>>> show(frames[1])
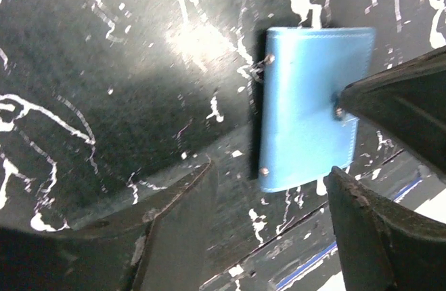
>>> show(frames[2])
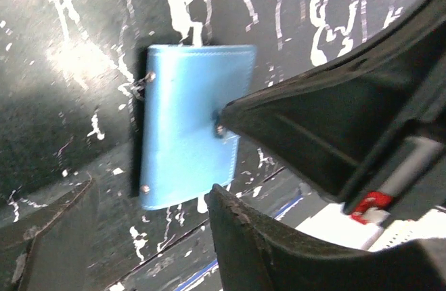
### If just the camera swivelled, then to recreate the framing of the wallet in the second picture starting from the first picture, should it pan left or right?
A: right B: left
A: right

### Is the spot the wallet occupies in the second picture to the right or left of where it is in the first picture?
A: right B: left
B: left

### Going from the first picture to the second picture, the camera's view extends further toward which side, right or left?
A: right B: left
A: right

